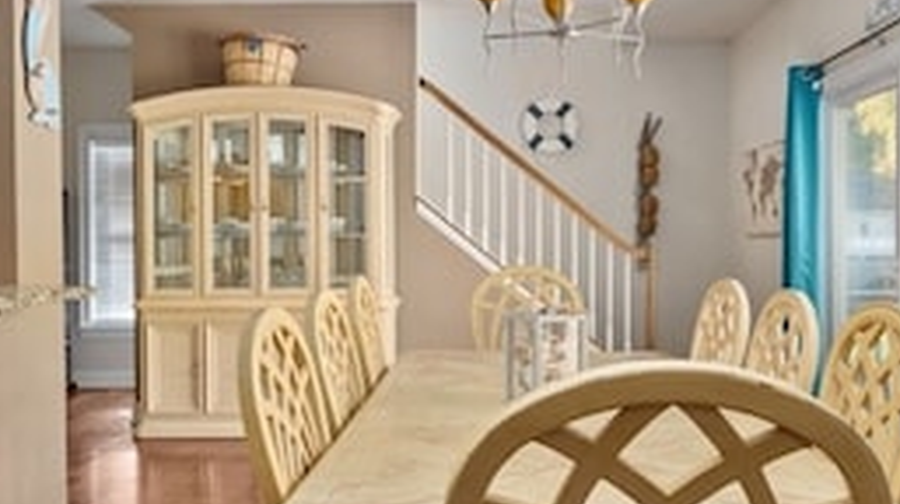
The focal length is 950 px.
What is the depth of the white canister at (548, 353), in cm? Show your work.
Edges: (516, 310), (516, 398)
Actual span ≈ 19.7 cm
Apparent span = 398 - 310 = 88 px
Depth = focal length × actual span / apparent span = 950 × 19.7 / 88 = 212.7 cm
